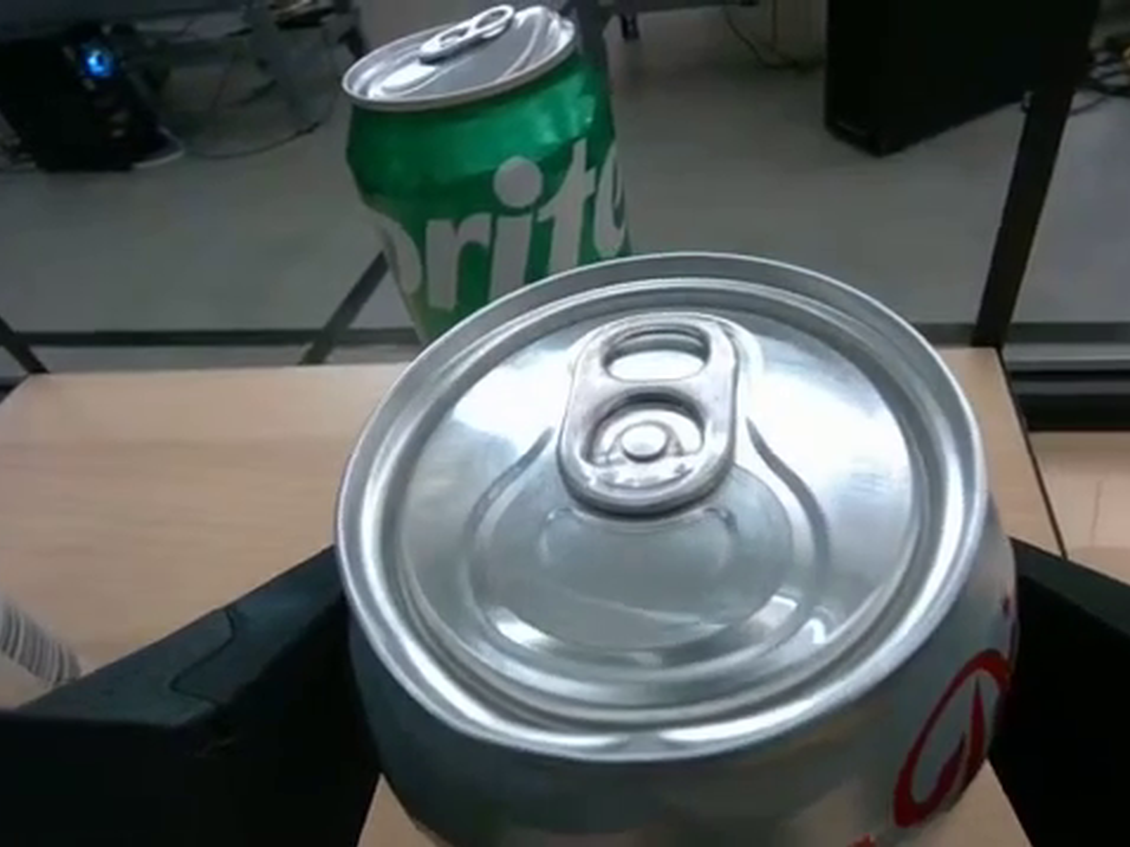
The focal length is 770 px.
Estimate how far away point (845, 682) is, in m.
0.06
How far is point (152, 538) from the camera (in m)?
0.25
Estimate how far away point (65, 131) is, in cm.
274.3
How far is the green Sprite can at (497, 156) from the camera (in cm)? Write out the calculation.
True size ≈ 6.2 cm
Edge pixels: (368, 207), (612, 111)
Apparent size = √((612 − 368)² + (207 − 111)²) = 262 px
Depth = focal length × true size ÷ apparent size = 770 × 6.2 ÷ 262 = 18.2 cm
